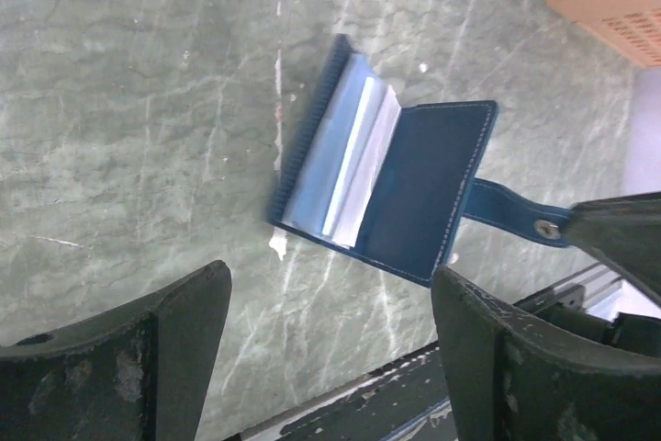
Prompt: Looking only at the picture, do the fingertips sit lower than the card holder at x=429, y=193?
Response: Yes.

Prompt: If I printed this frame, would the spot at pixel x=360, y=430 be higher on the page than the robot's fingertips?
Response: No.

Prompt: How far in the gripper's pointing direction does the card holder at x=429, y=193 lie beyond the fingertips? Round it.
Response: The card holder at x=429, y=193: 6 cm.

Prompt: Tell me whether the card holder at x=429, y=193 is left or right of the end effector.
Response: It's right for the card holder at x=429, y=193.

